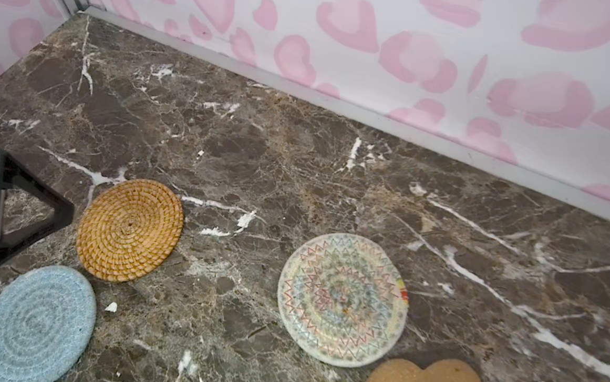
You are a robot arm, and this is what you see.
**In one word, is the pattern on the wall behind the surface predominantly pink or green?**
Pink

**For this image, is pixel (505, 201) less than 0.25 m away from the camera? Reply YES or NO.**
NO

**Which is closest to the camera between the cream coaster located at (341, 300) and pixel (519, 119)? Answer in a sentence.**
That's the cream coaster located at (341, 300).

**how far away is pixel (311, 274) from the camera in this shot
(Unit: metres) Tell me briefly.**
Roughly 0.301 m from the viewpoint.

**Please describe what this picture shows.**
Three round woven mats in orange, pale blue and multicoloured cream lie on a brown marble-patterned surface beside a white wall with pink heart-like shapes, with part of a brown object at the bottom edge and a black object at the left.

**Checking: how far is the cream coaster located at (341, 300) from pixel (519, 119) (metres)? Tell me briefly.**
Close to 0.231 m.

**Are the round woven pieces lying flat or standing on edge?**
Lying flat

